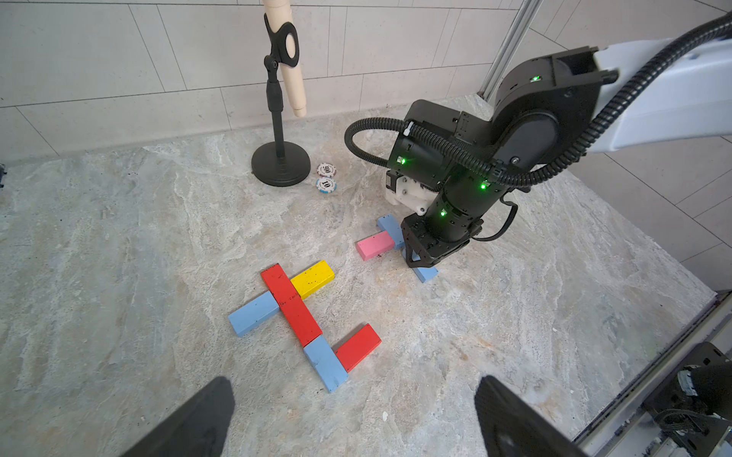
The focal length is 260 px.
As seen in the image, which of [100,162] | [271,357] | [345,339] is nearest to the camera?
[271,357]

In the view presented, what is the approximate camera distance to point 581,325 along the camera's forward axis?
0.418m

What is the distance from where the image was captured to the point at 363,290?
0.395m

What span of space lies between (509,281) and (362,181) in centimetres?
32.4

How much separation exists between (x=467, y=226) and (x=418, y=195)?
0.076 metres

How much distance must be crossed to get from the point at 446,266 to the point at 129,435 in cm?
45.7

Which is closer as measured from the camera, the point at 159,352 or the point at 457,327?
the point at 159,352

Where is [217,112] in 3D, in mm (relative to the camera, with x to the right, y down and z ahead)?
(-297, -256, 550)

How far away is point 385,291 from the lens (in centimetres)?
40.0

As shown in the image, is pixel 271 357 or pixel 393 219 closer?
pixel 271 357

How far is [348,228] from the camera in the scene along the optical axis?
45.6 cm

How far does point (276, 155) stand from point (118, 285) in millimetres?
313

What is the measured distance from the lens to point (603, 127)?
19.2 centimetres

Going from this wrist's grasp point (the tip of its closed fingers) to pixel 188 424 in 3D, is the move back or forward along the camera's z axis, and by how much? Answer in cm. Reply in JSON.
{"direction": "back", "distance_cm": 2.5}

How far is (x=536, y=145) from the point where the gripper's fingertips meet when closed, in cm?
23.3

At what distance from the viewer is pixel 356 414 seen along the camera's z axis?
0.306 meters

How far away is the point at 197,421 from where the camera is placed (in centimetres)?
7.4

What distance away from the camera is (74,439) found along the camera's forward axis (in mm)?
260

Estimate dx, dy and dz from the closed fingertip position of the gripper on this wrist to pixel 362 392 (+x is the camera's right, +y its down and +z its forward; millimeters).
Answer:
(9, 130, 224)

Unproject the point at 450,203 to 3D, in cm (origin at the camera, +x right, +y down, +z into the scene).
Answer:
(11.2, -3.9, 30.0)

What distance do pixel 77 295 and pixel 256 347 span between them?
248 millimetres

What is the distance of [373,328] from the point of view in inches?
14.40

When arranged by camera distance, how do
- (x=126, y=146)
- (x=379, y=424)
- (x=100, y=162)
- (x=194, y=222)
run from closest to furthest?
(x=379, y=424) < (x=194, y=222) < (x=100, y=162) < (x=126, y=146)

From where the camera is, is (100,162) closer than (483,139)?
No

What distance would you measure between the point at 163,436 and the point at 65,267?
46.1 centimetres

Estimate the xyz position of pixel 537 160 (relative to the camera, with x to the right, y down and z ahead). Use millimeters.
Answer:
(161, -65, 226)

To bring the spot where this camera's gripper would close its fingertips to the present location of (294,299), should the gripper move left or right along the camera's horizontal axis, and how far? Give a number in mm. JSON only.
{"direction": "left", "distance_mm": 85}
